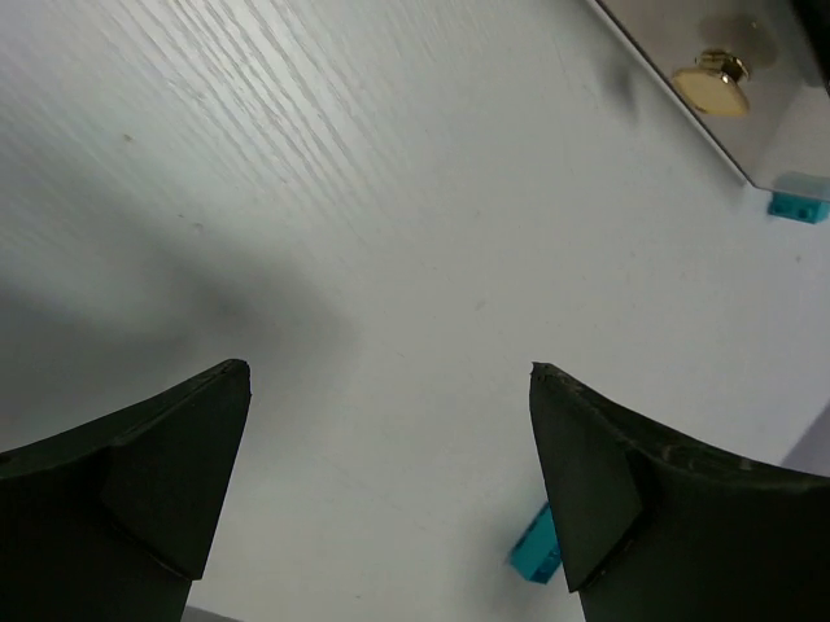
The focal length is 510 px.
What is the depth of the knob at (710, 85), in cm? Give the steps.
True size ≈ 2.9 cm
Edge pixels: (710, 49), (710, 114)
Size in the image = 114 - 49 = 65 px
Depth = focal length × true size / size in the image = 510 × 2.9 / 65 = 22.8 cm
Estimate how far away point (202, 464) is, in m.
0.117
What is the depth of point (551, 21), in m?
0.219
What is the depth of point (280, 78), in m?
0.171
